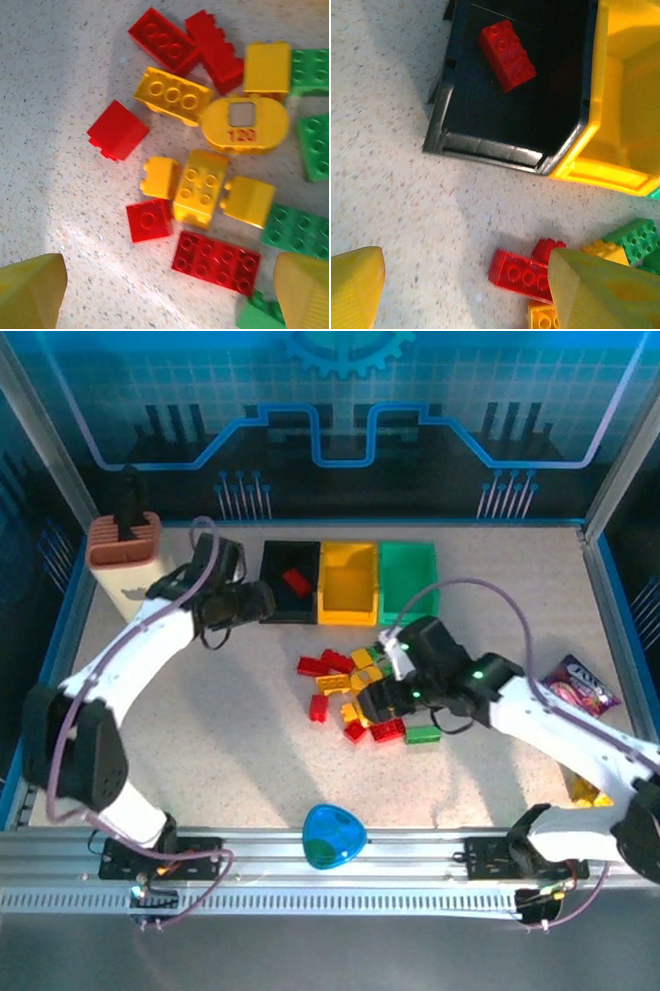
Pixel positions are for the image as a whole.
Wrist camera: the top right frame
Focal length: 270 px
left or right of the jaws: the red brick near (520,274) right
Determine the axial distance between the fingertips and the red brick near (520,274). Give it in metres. approximately 0.105 m
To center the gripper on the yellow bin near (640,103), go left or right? right
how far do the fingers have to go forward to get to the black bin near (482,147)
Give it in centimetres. approximately 14.1 cm
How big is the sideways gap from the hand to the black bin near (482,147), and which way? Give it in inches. right 0.5 in
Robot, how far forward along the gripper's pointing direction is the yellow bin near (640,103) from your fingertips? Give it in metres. approximately 0.231 m
